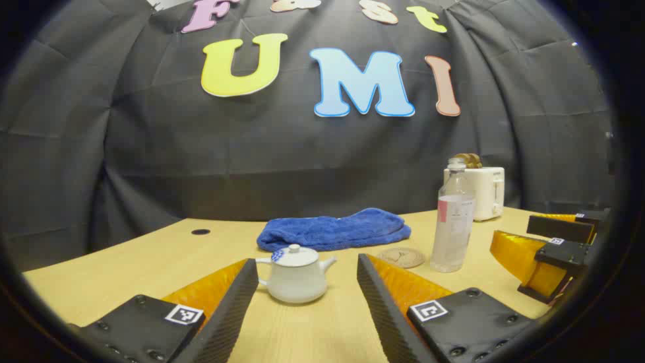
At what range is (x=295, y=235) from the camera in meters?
0.46

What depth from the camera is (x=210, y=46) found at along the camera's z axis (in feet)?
1.97

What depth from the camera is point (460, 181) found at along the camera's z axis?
28.2cm

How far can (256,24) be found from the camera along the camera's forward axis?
626 mm

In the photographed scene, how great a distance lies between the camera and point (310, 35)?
657mm

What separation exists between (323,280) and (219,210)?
0.56 meters

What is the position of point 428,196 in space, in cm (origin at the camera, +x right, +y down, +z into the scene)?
(41.2, 6.9, 74.6)

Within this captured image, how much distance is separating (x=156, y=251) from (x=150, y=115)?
59.8cm

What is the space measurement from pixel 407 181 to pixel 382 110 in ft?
1.00

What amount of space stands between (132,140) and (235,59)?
1.826ft

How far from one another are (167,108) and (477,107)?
1.34 metres

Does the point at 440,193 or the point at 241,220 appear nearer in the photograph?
the point at 440,193

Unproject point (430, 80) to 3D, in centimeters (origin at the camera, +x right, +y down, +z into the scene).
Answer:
(46.7, -46.8, 70.8)

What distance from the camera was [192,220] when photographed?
0.66 metres

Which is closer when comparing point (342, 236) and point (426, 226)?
point (342, 236)

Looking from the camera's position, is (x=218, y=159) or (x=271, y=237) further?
(x=218, y=159)

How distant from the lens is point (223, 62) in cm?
61.5

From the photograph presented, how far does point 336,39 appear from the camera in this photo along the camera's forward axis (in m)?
0.67

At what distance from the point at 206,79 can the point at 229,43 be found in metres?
0.21

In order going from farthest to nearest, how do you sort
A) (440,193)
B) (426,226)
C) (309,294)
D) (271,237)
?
(426,226)
(271,237)
(440,193)
(309,294)

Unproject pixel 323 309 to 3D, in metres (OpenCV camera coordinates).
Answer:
(0.006, 0.190, 0.230)

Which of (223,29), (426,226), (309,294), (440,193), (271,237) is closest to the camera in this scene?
(309,294)

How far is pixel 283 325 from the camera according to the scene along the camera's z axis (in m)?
0.19
